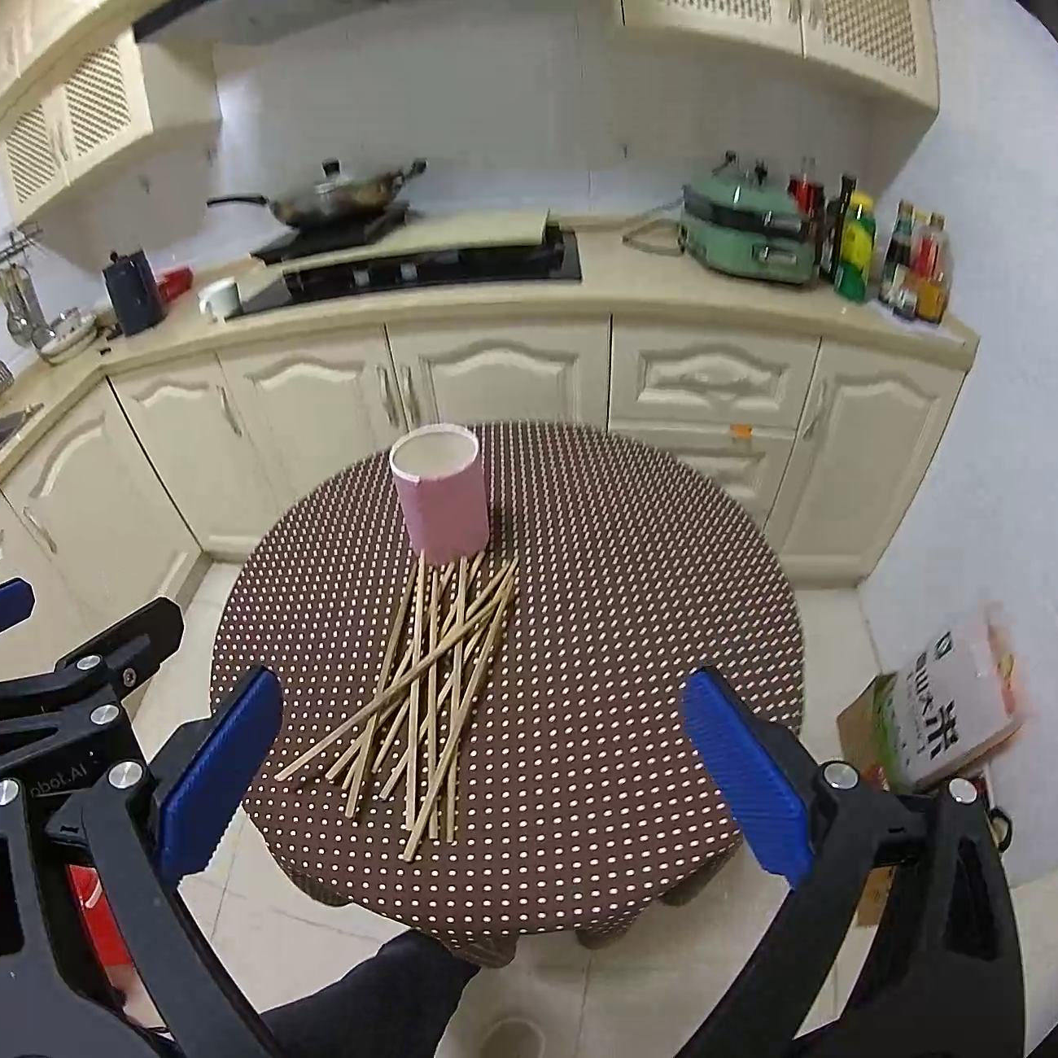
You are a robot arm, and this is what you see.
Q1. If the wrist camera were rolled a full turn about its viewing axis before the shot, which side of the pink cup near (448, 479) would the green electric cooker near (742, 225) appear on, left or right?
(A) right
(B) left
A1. A

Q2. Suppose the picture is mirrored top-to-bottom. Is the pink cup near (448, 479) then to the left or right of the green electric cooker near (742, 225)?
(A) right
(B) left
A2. B

